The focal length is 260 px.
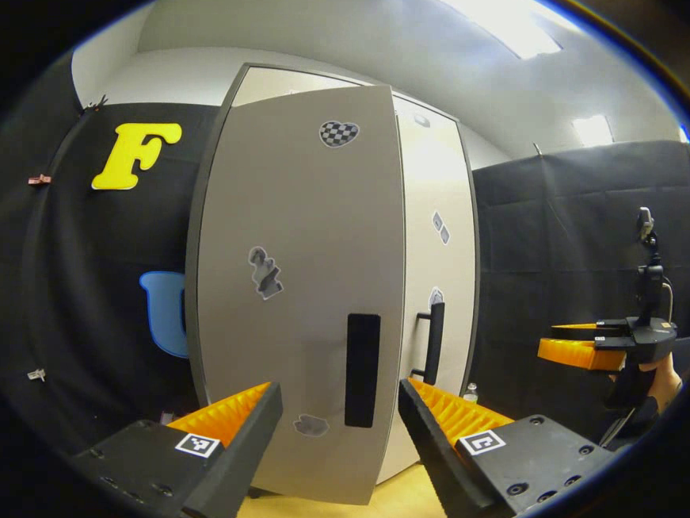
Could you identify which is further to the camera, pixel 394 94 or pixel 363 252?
pixel 394 94

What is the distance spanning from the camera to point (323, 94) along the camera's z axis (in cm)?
29.0

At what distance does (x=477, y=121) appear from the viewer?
1.918 meters

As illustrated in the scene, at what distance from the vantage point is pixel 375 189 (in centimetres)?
26.8

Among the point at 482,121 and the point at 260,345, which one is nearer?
the point at 260,345

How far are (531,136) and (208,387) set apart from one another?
3.112 meters

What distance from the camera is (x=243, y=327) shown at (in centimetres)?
29.2

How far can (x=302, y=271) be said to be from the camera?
11.03 inches

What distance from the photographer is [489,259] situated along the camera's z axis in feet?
3.778

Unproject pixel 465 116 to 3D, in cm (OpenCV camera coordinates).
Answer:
(116.9, -157.1, 188.4)

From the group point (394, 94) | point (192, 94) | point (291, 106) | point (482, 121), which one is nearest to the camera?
point (291, 106)

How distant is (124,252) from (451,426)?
0.917 m

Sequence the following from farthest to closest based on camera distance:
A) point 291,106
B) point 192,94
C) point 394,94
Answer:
1. point 192,94
2. point 394,94
3. point 291,106

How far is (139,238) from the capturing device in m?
0.623

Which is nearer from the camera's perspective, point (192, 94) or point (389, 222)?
point (389, 222)

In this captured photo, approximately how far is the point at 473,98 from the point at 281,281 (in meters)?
2.414

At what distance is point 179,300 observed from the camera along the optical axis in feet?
2.326

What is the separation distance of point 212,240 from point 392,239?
23.4 centimetres

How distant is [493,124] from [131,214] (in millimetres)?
2860

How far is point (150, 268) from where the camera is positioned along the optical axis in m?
0.647

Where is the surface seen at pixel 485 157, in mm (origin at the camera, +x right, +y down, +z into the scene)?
(1428, -1178, 2105)

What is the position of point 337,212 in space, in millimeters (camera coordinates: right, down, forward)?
(-9, -59, 276)

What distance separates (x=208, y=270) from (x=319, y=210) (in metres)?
0.177
